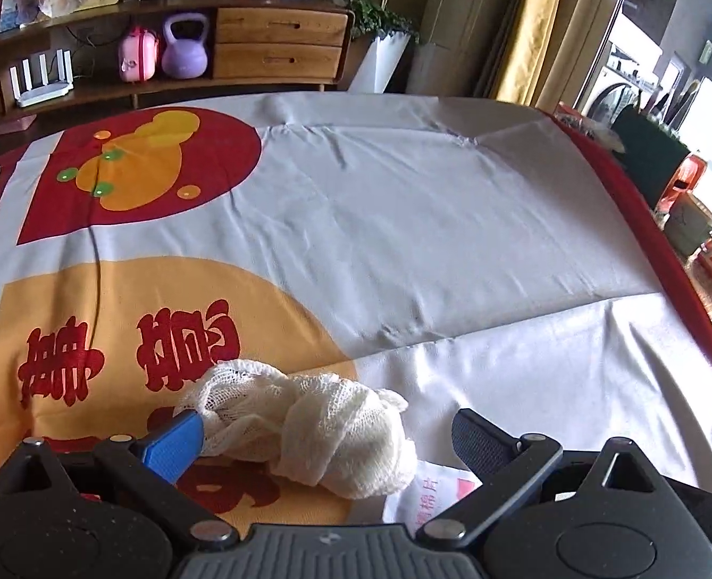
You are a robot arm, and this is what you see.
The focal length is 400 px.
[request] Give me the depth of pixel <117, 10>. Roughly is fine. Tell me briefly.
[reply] Pixel <117, 10> appears at a camera distance of 100 cm.
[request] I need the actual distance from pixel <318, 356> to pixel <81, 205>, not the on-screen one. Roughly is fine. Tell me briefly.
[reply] The 3D distance between pixel <318, 356> and pixel <81, 205> comes to 23 cm.
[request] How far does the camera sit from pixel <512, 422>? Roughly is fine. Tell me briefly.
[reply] The camera is separated from pixel <512, 422> by 21 cm.
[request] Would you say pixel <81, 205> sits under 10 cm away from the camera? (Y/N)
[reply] N
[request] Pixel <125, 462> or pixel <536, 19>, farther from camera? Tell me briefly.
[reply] Depth comparison of pixel <125, 462> and pixel <536, 19>: the farther is pixel <536, 19>.
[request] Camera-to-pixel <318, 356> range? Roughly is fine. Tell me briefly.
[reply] In this image, the depth of pixel <318, 356> is roughly 22 cm.
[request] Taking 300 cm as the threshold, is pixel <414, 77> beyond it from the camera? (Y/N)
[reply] N
